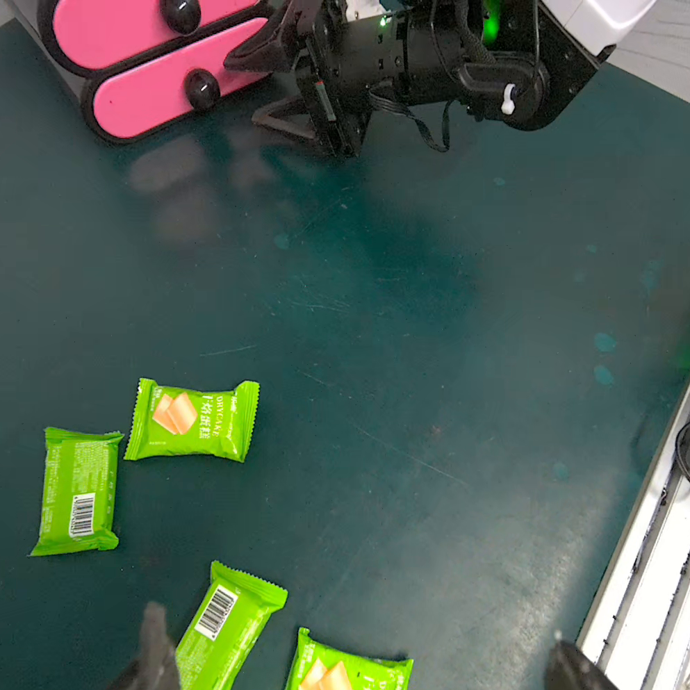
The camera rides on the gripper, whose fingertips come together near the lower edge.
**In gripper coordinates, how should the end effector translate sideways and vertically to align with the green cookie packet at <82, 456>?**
left by 18.8 cm, then down by 8.3 cm

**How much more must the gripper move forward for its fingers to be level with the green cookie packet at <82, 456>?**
around 20.2 cm

